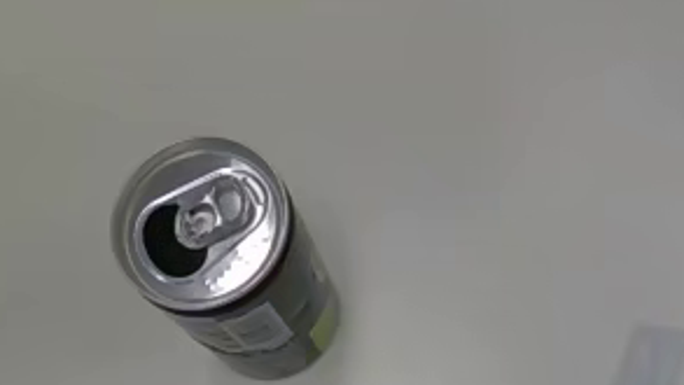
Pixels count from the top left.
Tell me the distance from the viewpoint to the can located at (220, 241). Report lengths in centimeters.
The camera is 25.9 centimeters from the can located at (220, 241).
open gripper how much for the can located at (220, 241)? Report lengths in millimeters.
The can located at (220, 241): about 47 millimeters.
